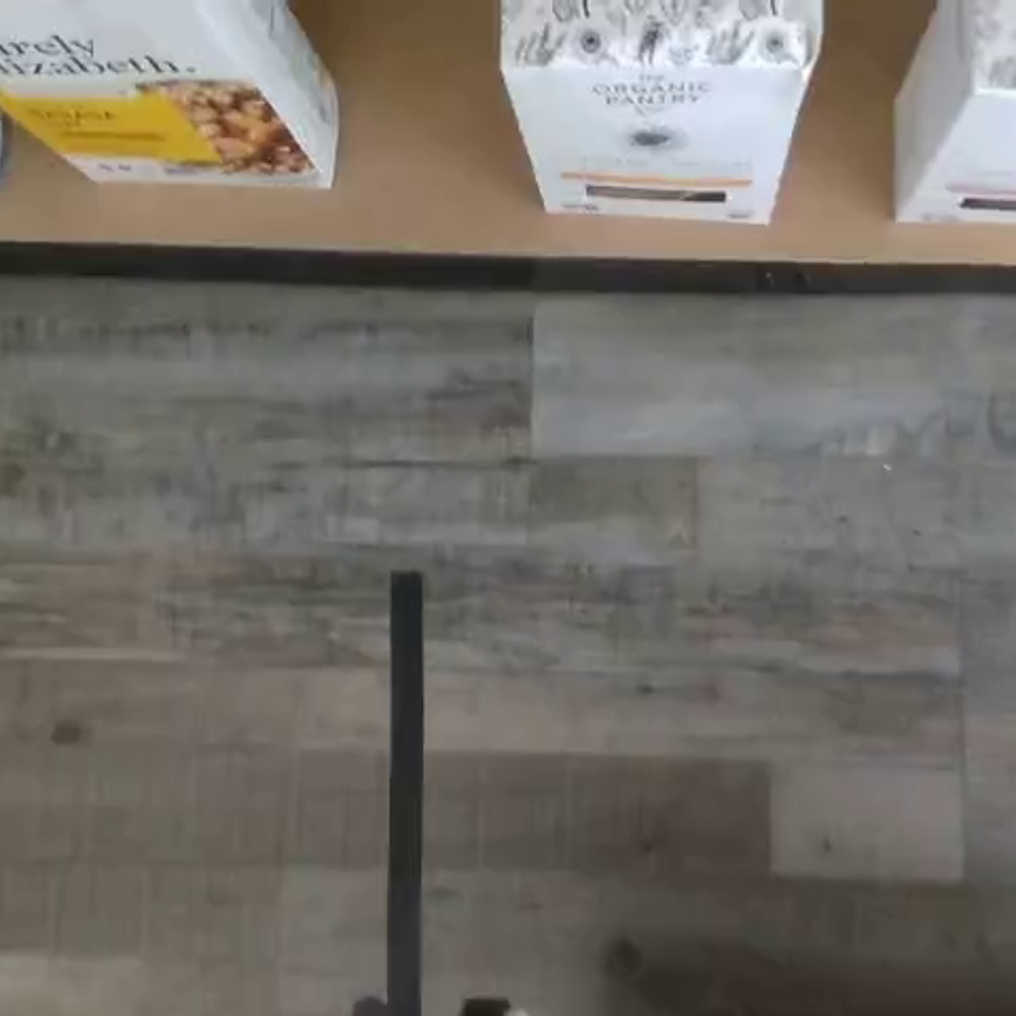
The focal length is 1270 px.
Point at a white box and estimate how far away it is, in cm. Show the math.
Position in the image: (657, 106)
Endpoints: (517, 112), (796, 112)
Span in pixels = 796 - 517 = 279 px
Actual span: about 11.7 cm
Distance from the camera = focal length * actual span / span in pixels = 1270 * 11.7 / 279 = 53.3 cm
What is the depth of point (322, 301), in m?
0.758
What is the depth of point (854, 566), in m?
0.728
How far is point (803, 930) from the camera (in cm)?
71.4
